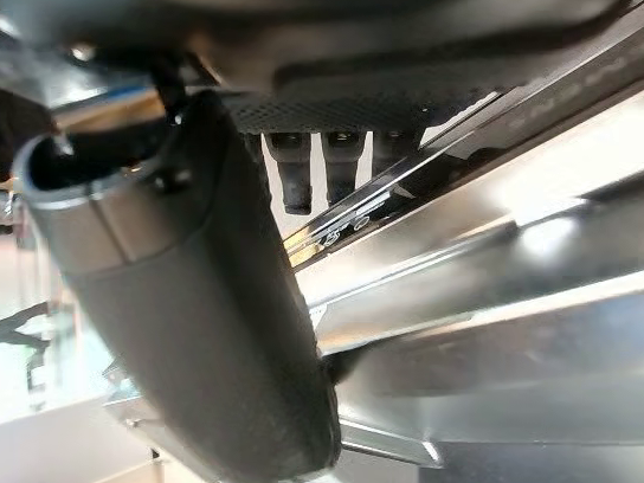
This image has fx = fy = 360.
### Which is farther out, the spot at (341, 457) or the spot at (538, 182)?
the spot at (341, 457)

### Is the spot at (481, 71) located more distant from the camera compared to the spot at (529, 104)? Return a boolean.
false

### delta depth the spot at (598, 111) vs the spot at (55, 29)?
1.9 inches

### Depth of the spot at (525, 283) from the viewer?
4.2 inches

### What is the Euclidean distance between the spot at (481, 71) and the spot at (598, 111)?
2.2 inches

